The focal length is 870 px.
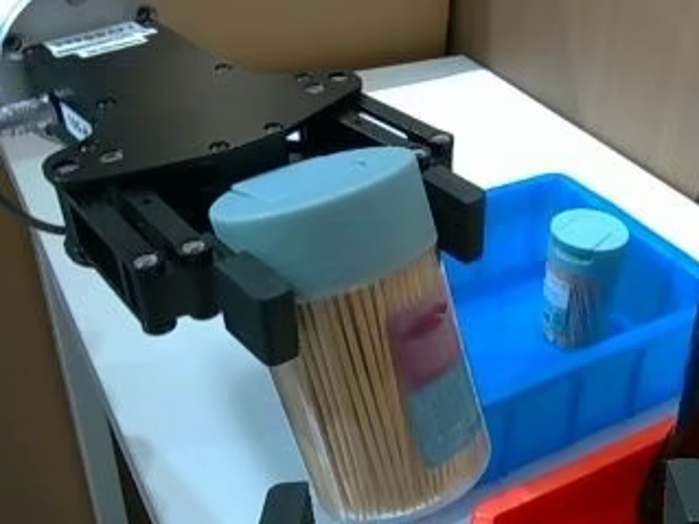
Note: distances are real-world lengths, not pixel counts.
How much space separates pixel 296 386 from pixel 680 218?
1.887 ft

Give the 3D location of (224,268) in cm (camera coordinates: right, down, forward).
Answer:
(-2.5, 0.1, 18.4)

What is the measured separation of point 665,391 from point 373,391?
1.190 feet

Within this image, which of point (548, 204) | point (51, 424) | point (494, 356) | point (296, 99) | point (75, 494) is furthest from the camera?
point (75, 494)

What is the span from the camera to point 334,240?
183 millimetres

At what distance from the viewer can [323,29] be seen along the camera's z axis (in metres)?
0.901

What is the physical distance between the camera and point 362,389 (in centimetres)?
19.4

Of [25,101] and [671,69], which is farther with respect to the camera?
[671,69]

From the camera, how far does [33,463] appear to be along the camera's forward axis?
99.9 centimetres

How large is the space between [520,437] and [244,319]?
30.1cm

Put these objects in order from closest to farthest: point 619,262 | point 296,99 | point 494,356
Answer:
point 296,99
point 619,262
point 494,356

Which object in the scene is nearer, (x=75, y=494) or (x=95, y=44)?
(x=95, y=44)

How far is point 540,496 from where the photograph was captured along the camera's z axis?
36.7cm

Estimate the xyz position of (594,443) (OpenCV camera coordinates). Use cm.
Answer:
(14.0, 10.4, 48.3)

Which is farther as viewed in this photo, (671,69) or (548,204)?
(671,69)

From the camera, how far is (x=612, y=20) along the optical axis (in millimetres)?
746

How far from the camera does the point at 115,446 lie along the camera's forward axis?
1017 mm

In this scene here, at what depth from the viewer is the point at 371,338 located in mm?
191

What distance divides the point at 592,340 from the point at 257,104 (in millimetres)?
368

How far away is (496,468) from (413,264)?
0.956 feet

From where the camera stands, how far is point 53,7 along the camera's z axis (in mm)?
278

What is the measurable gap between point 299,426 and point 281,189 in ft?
0.182

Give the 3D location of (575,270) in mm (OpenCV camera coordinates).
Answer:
(137, 5, 514)
